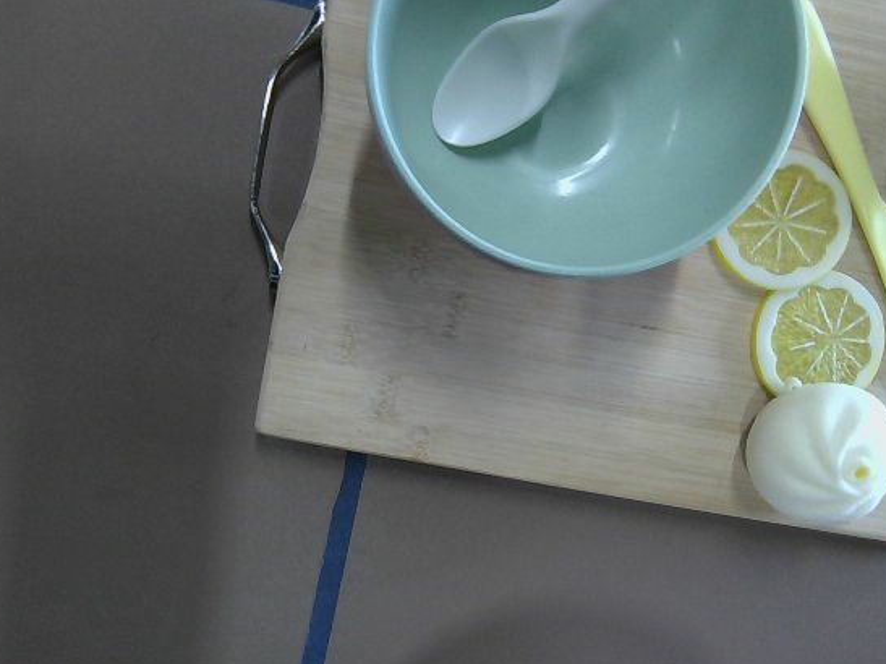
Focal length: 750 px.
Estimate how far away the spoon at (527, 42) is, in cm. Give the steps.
True size ≈ 2.8 cm
Opposite edges: (500, 21), (563, 70)
Size in the image = √((563 − 500)² + (70 − 21)²) = 80 px
Depth = focal length × true size ÷ size in the image = 750 × 2.8 ÷ 80 = 26.2 cm
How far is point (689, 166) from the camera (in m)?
0.262
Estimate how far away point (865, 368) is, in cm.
32.1
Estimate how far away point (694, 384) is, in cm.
31.8
